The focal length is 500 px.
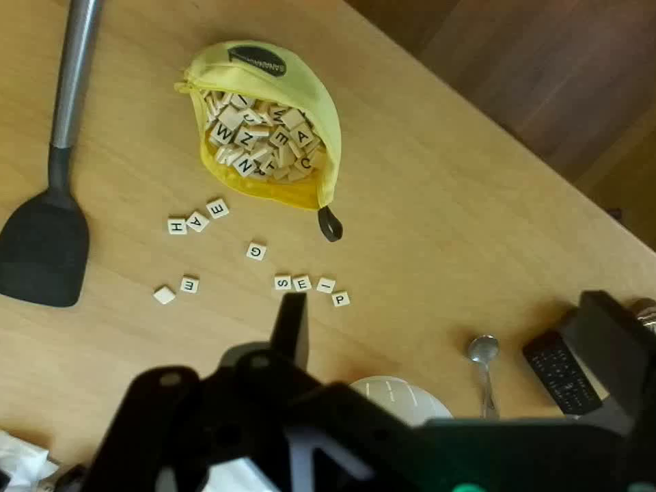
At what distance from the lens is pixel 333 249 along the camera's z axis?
58.5 centimetres

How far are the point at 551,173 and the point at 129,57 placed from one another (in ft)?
1.46

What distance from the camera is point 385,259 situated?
23.35 inches

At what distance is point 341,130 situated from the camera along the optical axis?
1.683 ft

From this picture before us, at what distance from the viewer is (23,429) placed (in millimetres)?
728

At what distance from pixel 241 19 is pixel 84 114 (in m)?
0.18

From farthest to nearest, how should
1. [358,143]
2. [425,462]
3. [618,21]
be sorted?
[618,21] > [358,143] > [425,462]

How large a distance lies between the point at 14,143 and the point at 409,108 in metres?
0.40

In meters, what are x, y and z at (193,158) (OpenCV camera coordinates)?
(-0.139, -0.090, 0.526)

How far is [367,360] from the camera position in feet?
2.21

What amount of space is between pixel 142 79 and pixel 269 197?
16.1 centimetres

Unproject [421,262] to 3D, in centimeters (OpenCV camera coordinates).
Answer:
(11.3, 2.0, 59.6)

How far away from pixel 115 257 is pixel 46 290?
0.247 feet

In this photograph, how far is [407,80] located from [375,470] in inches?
18.17

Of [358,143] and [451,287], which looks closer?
[358,143]

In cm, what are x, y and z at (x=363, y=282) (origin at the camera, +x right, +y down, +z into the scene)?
(4.3, 4.5, 61.0)

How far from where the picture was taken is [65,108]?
469 mm

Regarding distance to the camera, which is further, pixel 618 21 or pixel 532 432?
pixel 618 21

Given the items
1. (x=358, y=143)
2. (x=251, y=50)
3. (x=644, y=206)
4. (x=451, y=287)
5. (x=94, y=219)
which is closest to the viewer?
(x=251, y=50)

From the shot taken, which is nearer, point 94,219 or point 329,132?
point 329,132

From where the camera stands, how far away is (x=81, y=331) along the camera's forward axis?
638 millimetres

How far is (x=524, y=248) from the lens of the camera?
1.930 feet

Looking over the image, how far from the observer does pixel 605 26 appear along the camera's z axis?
1.24 meters
